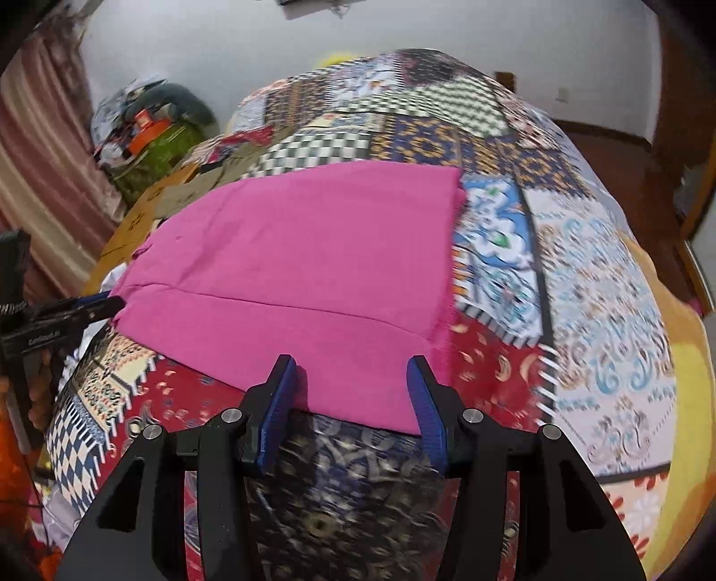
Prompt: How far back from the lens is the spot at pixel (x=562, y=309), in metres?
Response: About 0.159 metres

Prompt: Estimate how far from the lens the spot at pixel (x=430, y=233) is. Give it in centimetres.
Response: About 19.8 centimetres

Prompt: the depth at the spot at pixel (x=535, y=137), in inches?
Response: About 11.4 inches

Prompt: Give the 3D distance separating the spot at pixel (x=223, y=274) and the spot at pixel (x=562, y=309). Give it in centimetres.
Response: About 24.1 centimetres

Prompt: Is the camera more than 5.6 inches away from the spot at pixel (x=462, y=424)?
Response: No

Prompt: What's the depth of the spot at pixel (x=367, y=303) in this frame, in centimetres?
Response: About 14.9 centimetres

